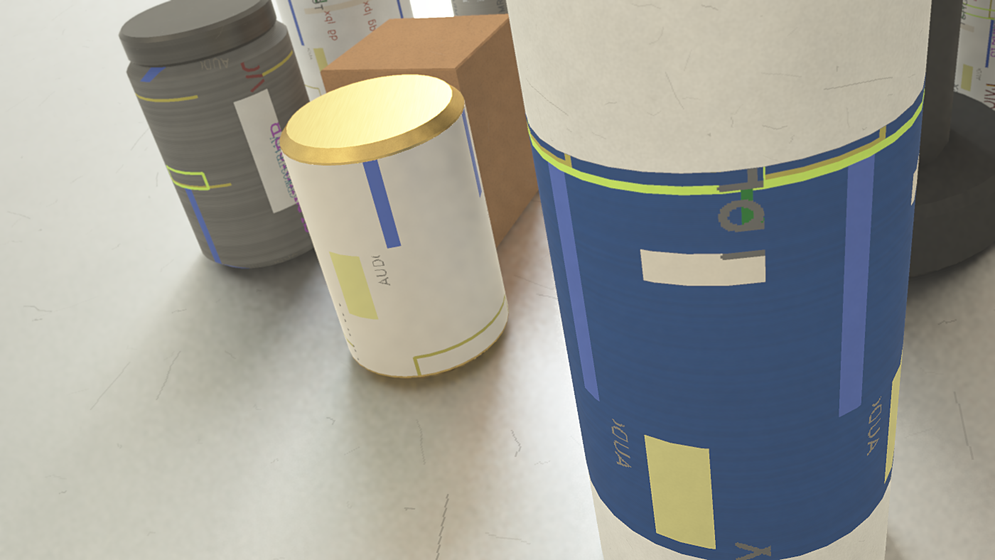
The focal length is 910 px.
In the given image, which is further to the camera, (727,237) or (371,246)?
(371,246)

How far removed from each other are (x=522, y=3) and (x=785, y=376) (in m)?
0.10

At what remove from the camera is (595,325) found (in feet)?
0.71

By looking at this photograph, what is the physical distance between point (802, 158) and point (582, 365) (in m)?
0.08

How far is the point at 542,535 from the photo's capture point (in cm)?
30.7

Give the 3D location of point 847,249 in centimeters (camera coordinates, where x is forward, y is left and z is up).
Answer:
(18.8, -7.2, 0.6)

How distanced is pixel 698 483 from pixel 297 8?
1.449ft

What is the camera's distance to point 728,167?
6.84 inches

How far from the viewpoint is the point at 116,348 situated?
1.481 ft

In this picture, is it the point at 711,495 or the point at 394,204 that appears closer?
the point at 711,495

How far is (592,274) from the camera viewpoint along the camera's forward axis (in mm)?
206

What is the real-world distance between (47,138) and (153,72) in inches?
13.89

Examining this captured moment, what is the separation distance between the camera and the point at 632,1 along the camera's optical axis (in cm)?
16.1

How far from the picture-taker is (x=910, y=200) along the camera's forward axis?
199 mm

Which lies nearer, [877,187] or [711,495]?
[877,187]

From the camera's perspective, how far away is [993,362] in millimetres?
336

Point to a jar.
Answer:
(223,121)

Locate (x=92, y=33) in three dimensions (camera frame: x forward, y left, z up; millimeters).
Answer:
(979, 434, 264)
